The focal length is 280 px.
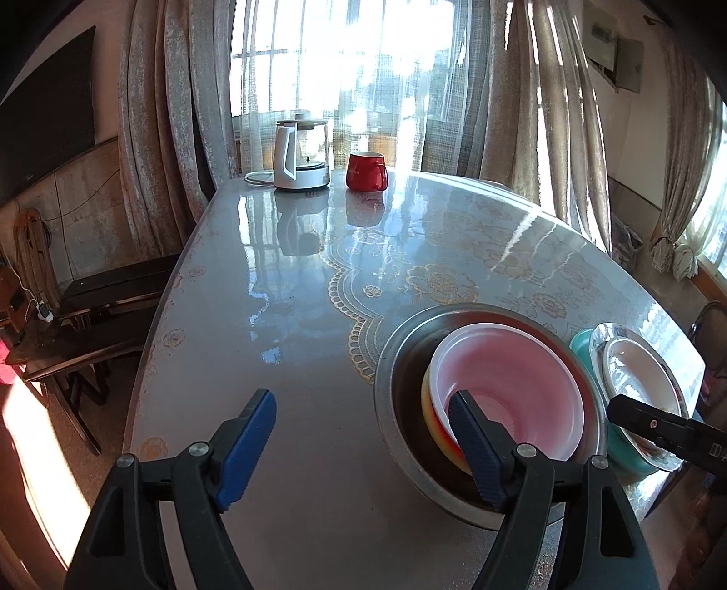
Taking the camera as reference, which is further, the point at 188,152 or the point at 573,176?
the point at 573,176

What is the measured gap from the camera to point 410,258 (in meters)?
0.377

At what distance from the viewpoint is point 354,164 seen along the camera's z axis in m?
0.556

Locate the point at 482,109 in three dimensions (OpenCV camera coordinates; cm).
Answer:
(52.2, -88.8, 86.8)

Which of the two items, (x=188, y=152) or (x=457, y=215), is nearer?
(x=457, y=215)

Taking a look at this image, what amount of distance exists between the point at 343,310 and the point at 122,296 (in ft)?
3.497

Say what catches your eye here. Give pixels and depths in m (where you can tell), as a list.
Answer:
- worktop [282, 327]: 0.263 m
- pink bowl [514, 390]: 0.194 m
- red mug [367, 171]: 0.555 m
- teal dish [584, 352]
- glass kettle [302, 157]
- wide metal basin [400, 363]: 0.174 m

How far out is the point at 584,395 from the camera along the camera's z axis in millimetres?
157

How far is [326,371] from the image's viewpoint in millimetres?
229

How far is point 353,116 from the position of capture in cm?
90.5

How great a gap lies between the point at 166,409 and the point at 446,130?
1.317 metres

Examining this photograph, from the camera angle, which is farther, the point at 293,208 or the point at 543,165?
the point at 543,165

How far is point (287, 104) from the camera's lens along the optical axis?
85.7 cm

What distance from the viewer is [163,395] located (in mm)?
189

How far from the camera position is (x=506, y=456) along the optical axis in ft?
0.225

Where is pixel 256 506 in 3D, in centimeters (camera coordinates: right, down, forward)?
(-6.8, 12.3, 14.0)

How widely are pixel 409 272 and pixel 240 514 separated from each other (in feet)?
1.040

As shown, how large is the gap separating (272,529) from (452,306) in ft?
0.684
